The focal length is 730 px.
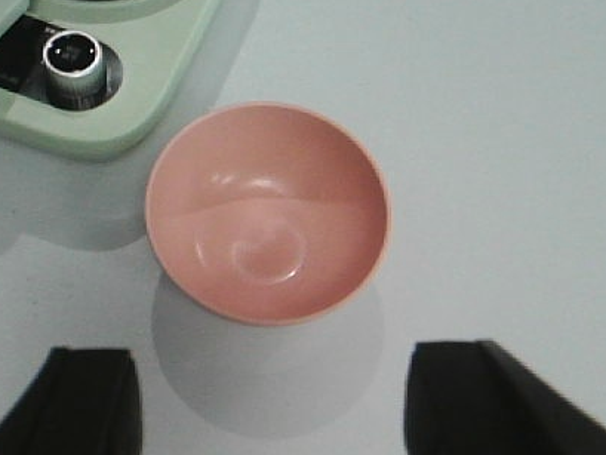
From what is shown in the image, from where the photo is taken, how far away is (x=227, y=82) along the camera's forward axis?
0.491 meters

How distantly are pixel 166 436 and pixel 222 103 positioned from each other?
21.6 centimetres

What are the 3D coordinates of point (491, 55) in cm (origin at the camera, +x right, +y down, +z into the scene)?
(13.4, -12.3, 53.0)

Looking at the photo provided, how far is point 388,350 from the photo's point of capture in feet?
1.428

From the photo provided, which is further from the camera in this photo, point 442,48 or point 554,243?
point 442,48

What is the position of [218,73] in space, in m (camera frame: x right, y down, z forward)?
(-0.058, -0.105, 0.493)

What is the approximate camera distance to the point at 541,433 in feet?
0.294

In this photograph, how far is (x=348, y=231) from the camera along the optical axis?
447 millimetres

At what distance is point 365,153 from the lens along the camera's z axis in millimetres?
424

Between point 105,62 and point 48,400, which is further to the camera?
point 105,62

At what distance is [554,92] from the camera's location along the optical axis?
52.4cm

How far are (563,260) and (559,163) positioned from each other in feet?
0.228

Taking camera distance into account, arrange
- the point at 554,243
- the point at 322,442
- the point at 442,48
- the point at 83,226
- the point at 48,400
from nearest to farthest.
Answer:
the point at 48,400 < the point at 322,442 < the point at 83,226 < the point at 554,243 < the point at 442,48

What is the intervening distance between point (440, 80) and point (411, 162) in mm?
71

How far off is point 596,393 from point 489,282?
8.5 centimetres

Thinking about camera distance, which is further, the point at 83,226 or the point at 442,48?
the point at 442,48

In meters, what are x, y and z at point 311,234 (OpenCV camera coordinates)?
(0.005, 0.004, 0.449)

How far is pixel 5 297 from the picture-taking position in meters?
0.416

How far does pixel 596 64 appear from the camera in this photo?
0.538m

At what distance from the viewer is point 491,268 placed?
46.4cm

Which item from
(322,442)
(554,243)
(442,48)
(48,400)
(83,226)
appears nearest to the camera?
(48,400)

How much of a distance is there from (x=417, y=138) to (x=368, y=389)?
17.2 centimetres

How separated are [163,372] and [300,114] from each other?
166 millimetres
